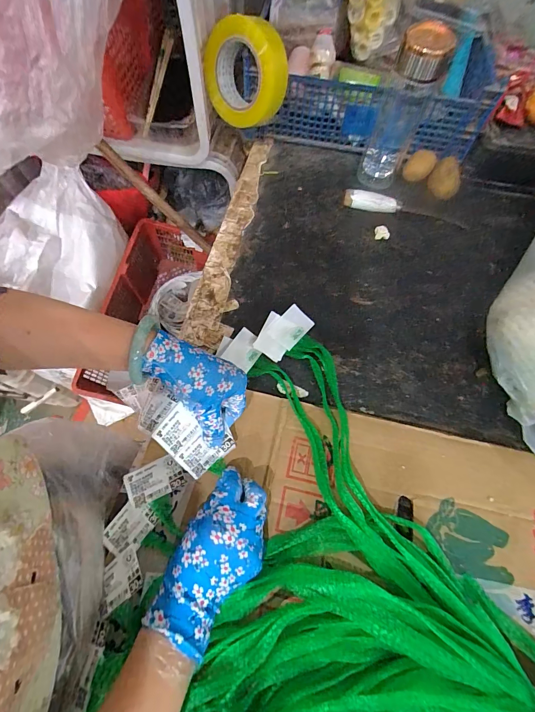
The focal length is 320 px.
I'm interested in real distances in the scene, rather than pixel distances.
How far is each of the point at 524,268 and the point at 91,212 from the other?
807 mm

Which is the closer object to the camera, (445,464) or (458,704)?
(458,704)

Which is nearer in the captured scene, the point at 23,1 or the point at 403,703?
the point at 403,703

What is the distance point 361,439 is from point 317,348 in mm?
126

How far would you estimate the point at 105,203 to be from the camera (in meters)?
0.768

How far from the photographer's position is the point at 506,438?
1.317 ft

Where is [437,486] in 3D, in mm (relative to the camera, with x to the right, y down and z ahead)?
(194, 149, 369)

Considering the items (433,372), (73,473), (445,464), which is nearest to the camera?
(73,473)

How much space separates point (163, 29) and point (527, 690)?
1.029 metres

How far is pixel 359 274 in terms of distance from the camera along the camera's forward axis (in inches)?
19.15

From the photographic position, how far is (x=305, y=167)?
0.562 metres

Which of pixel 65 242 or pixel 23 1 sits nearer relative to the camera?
pixel 23 1

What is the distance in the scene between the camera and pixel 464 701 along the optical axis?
0.259 metres

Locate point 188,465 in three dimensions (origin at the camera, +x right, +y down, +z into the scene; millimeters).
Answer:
(-88, 121, 358)

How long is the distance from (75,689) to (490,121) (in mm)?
863

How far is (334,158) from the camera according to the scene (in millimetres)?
569

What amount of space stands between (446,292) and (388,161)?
0.813 ft

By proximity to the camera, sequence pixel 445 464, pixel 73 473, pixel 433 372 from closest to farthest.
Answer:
pixel 73 473 → pixel 445 464 → pixel 433 372

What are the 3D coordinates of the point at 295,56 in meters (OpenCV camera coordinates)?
(0.046, -0.490, 0.530)

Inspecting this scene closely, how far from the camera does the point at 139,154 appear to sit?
63.1 cm

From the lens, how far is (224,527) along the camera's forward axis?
0.290 m

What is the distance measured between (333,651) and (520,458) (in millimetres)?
292

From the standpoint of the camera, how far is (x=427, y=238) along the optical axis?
0.507 m
